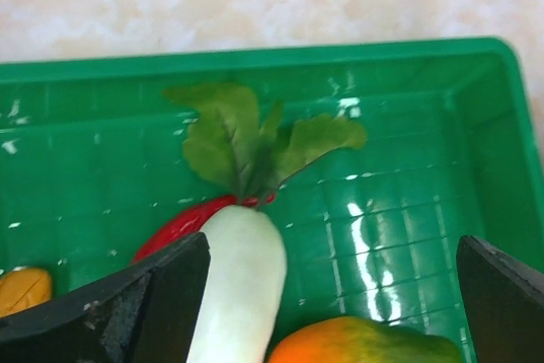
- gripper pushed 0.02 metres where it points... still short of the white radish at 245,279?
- yes
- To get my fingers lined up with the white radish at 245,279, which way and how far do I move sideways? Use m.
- left 0.044 metres
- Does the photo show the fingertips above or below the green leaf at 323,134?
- below
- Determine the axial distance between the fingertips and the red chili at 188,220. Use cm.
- 7.0 centimetres
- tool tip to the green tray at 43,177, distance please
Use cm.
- 20.4 centimetres
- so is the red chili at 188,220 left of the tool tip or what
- yes
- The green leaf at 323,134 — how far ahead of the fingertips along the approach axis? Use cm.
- 13.4 centimetres
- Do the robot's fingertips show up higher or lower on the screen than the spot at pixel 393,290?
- higher
